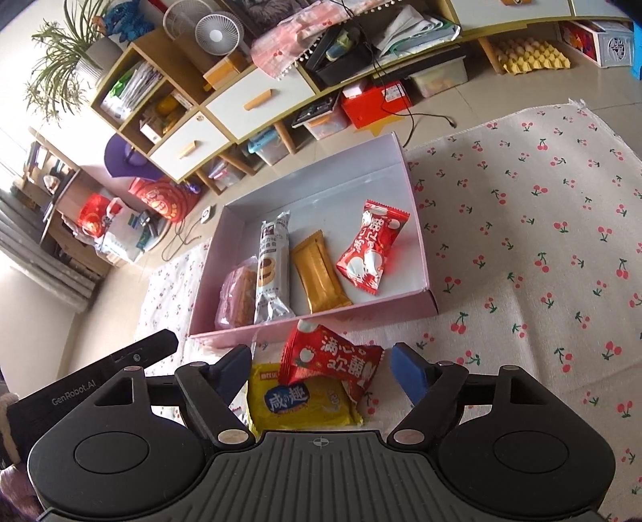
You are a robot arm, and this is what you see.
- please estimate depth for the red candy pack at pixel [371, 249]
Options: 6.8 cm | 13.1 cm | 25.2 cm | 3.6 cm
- 25.2 cm
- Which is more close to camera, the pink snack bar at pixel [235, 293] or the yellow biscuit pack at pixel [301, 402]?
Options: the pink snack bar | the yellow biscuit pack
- the yellow biscuit pack
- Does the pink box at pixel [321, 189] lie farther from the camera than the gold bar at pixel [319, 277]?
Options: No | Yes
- Yes
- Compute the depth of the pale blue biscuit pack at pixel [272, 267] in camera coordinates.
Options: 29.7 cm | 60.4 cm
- 29.7 cm
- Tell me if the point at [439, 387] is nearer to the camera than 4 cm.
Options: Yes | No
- No
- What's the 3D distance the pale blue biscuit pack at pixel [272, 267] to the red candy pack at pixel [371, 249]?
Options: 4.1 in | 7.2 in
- 4.1 in
